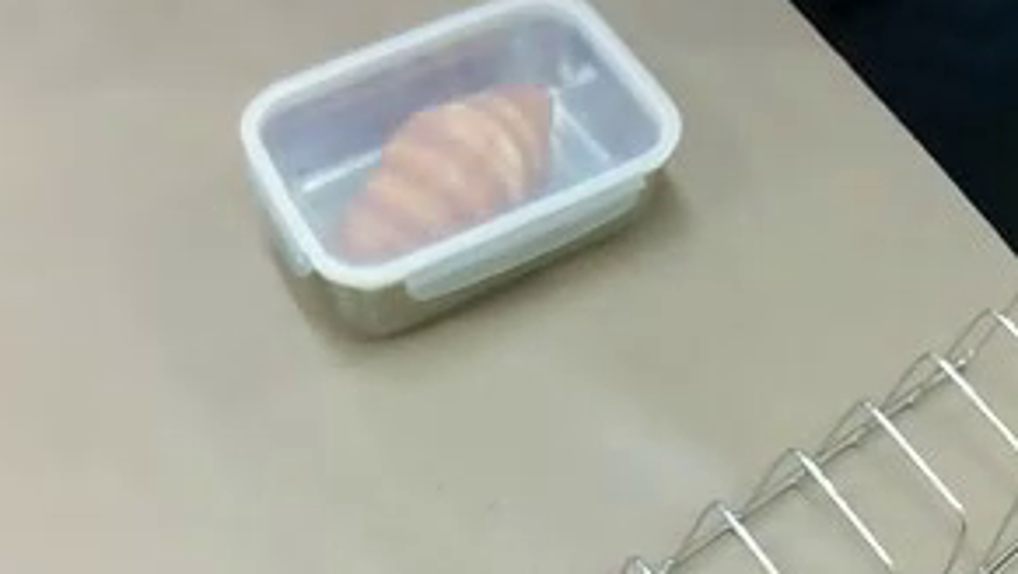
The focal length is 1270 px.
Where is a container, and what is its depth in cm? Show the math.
Position in the image: (320, 127)
Edge pixels: (276, 232), (652, 81)
Size in the image = sqrt((652 - 276)**2 + (232 - 81)**2) = 405 px
Actual size ~ 19.8 cm
Depth = focal length * actual size / size in the image = 1270 * 19.8 / 405 = 62.1 cm
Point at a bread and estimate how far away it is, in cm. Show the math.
Position in the image: (467, 159)
Edge pixels: (350, 205), (551, 132)
Size in the image = sqrt((551 - 350)**2 + (205 - 132)**2) = 214 px
Actual size ~ 10.9 cm
Depth = focal length * actual size / size in the image = 1270 * 10.9 / 214 = 64.7 cm
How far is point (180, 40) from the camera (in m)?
0.693
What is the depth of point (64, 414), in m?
0.569
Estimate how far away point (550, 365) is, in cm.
58.9
